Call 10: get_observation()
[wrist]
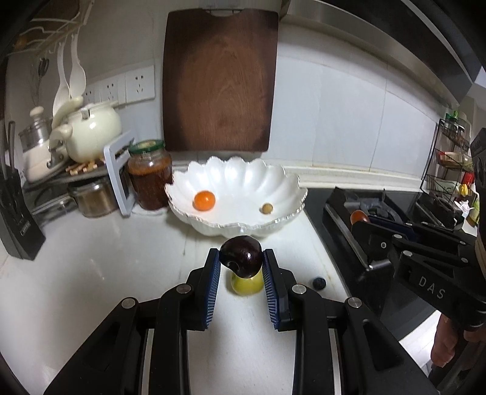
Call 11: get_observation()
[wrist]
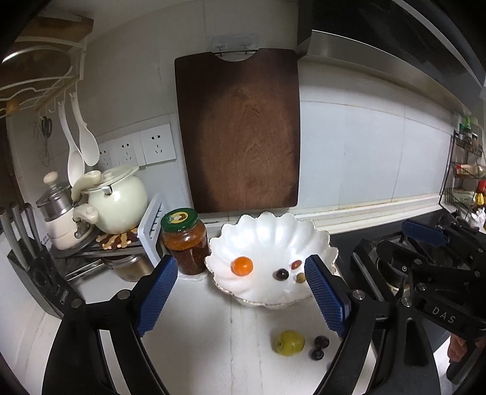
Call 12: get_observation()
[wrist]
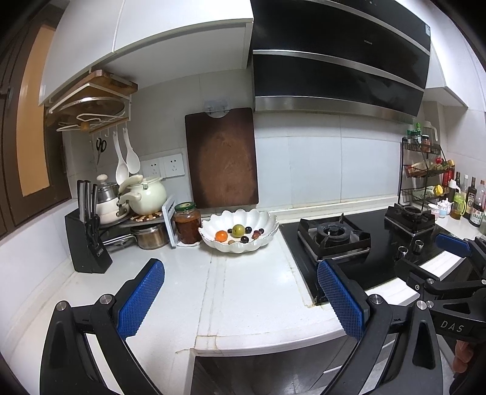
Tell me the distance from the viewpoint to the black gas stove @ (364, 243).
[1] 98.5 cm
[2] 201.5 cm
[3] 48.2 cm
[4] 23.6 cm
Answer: [3]
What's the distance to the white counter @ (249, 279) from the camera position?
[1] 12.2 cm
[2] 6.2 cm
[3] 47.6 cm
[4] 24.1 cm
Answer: [3]
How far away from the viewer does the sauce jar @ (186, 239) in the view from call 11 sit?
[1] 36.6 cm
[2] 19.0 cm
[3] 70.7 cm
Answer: [1]
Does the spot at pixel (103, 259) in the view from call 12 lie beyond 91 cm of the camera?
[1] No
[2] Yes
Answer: [1]
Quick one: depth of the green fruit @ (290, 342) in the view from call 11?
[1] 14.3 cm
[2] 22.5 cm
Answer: [2]
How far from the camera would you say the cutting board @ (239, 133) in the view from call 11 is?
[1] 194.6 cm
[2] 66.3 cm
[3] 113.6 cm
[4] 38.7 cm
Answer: [4]
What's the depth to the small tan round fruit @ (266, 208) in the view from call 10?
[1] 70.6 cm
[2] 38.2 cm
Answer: [2]
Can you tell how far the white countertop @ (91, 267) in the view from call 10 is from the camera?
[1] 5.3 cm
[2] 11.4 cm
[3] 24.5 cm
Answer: [3]
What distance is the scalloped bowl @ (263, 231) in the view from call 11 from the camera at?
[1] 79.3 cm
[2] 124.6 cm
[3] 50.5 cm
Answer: [3]
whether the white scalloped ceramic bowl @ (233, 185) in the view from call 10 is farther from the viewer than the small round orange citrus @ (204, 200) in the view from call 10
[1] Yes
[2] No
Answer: [1]
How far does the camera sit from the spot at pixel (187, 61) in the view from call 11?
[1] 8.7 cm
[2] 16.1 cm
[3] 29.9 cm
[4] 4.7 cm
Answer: [3]
